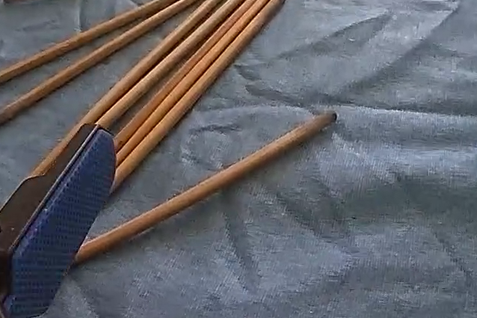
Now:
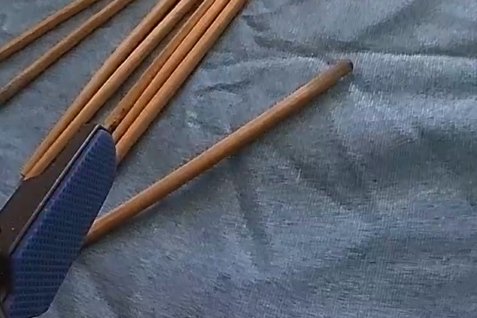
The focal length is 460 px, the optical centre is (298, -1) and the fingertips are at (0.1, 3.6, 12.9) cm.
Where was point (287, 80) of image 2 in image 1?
[275, 126]
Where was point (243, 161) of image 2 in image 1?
[233, 195]
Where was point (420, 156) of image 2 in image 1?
[395, 198]
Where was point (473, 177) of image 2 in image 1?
[443, 216]
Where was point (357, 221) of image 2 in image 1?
[337, 252]
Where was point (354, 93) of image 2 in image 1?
[336, 140]
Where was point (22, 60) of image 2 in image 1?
[19, 86]
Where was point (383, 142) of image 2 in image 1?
[361, 184]
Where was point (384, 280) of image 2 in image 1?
[361, 304]
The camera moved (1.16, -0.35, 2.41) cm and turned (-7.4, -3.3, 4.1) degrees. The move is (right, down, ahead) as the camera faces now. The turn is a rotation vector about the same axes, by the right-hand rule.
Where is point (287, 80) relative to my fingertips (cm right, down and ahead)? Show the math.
Match in image 1: (275, 126)
Lens distortion: small
With the camera's turn undone = (275, 126) rotated by (7.4, 3.3, -4.1) degrees = (309, 64)
Parallax in x = 309 - 287 = 22 px
Pixels from centre = 309 - 298 = 11 px
Depth = (focal length * move right - pixels from centre * move ahead) / parallax = (460 * 1.16 - 11 * 2.41) / 22 = (533.6 - 26.51) / 22 = 507.09 / 22 = 23.0 cm
Right of the camera = (x - centre x) * depth / focal length = (287 - 298) * 23.0 / 460 = -0.6 cm
Down from the camera = (y - centre y) * depth / focal length = (80 - (-1)) * 23.0 / 460 = 4.0 cm
Offset = (right, down, depth) - fingertips = (-0.6, 4.0, 23.0) - (0.1, 3.6, 12.9) = (-0.7, 0.4, 10.1) cm
Between the fingers? no
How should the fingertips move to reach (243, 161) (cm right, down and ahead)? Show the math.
Match in image 1: (233, 195)
Lens distortion: large, but it has little effect on this depth
With the camera's turn undone = (233, 195) rotated by (7.4, 3.3, -4.1) degrees = (274, 130)
Parallax in x = 274 - 243 = 31 px
Pixels from centre = 274 - 298 = -24 px
Depth = (focal length * move right - pixels from centre * move ahead) / parallax = (460 * 1.16 - (-24) * 2.41) / 31 = (533.6 - (-57.84)) / 31 = 591.44 / 31 = 19.1 cm
Right of the camera ≈ -2.4 cm
Down from the camera ≈ 7.1 cm
Offset = (right, down, depth) - fingertips = (-2.4, 7.1, 19.1) - (0.1, 3.6, 12.9) = (-2.5, 3.5, 6.2) cm
Between the fingers? no
